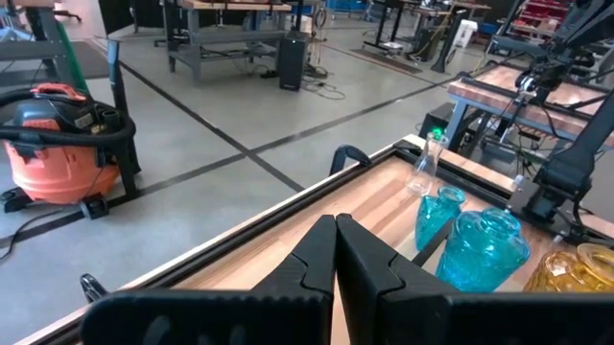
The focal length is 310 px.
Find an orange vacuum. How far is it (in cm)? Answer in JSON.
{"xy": [67, 137], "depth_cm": 141.2}
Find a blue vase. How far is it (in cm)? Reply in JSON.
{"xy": [486, 245], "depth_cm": 28.1}
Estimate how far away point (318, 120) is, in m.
3.193
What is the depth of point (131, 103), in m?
2.880
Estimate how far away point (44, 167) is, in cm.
145.5
